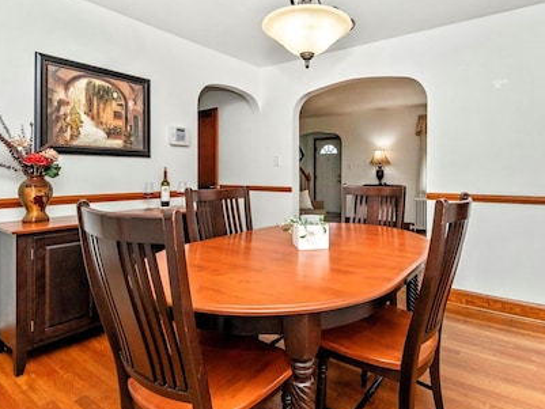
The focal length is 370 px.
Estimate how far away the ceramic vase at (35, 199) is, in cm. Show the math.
Edge pixels: (35, 175), (35, 223)
Physical size ≈ 29.3 cm
Size in pixels = 223 - 175 = 48 px
Depth = focal length × physical size / size in pixels = 370 × 29.3 / 48 = 225.9 cm
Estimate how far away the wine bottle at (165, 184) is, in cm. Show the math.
Edge pixels: (165, 167), (164, 207)
Physical size ≈ 34.2 cm
Size in pixels = √((165 - 164)² + (207 - 167)²) = 40 px
Depth = focal length × physical size / size in pixels = 370 × 34.2 / 40 = 316.4 cm
